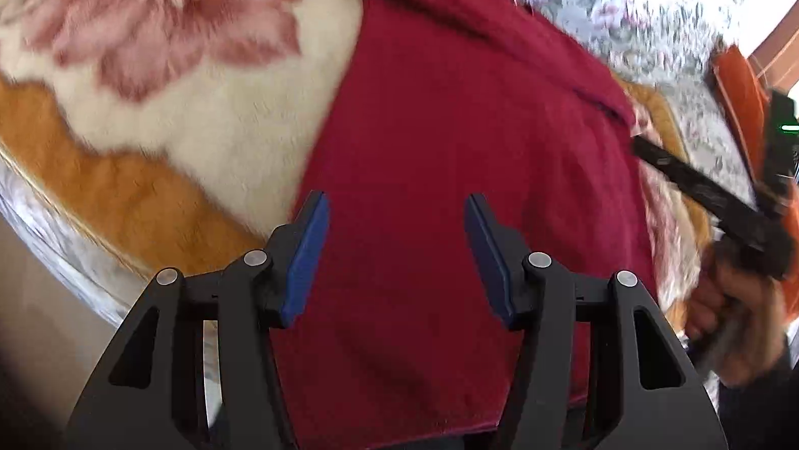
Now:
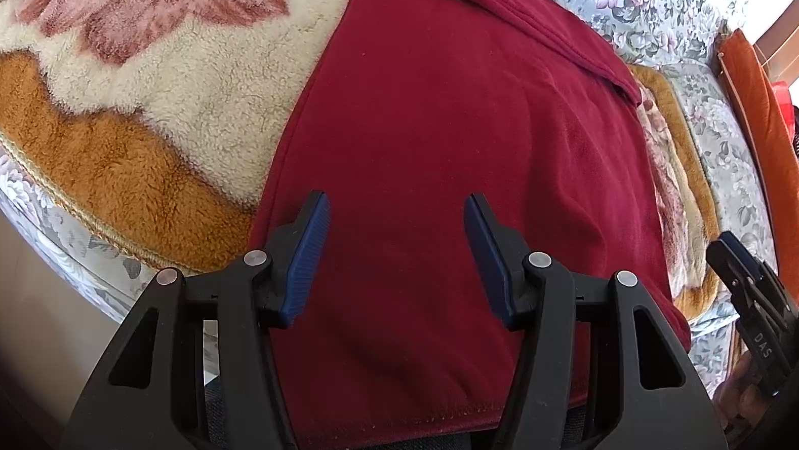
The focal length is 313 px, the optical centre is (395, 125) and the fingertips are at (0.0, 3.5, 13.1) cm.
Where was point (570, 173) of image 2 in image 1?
[565, 199]
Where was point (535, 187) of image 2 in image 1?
[532, 215]
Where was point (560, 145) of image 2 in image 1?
[556, 174]
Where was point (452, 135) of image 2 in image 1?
[456, 170]
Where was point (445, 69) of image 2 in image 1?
[450, 107]
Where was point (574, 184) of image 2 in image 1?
[569, 210]
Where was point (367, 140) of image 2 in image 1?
[380, 181]
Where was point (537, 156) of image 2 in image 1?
[534, 185]
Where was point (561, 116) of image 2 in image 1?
[557, 146]
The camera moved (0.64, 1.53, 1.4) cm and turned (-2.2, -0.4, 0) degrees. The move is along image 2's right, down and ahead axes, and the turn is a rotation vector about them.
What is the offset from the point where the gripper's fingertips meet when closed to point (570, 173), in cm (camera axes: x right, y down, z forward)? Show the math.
Match in image 1: (565, 199)
Lens distortion: too large to triangulate
Depth ≈ 17.5 cm
Right of the camera ≈ 11.1 cm
Down from the camera ≈ 3.0 cm
From the fingertips = (right, down, depth) - fingertips = (11.1, 3.0, 17.5) - (0.0, 3.5, 13.1) = (11.1, -0.5, 4.4) cm
Between the fingers? no
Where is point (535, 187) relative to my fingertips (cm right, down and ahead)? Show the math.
Match in image 1: (532, 215)
Lens distortion: too large to triangulate
Depth ≈ 16.3 cm
Right of the camera ≈ 7.9 cm
Down from the camera ≈ 3.5 cm
From the fingertips = (right, down, depth) - fingertips = (7.9, 3.5, 16.3) - (0.0, 3.5, 13.1) = (7.9, 0.0, 3.2) cm
Between the fingers? no
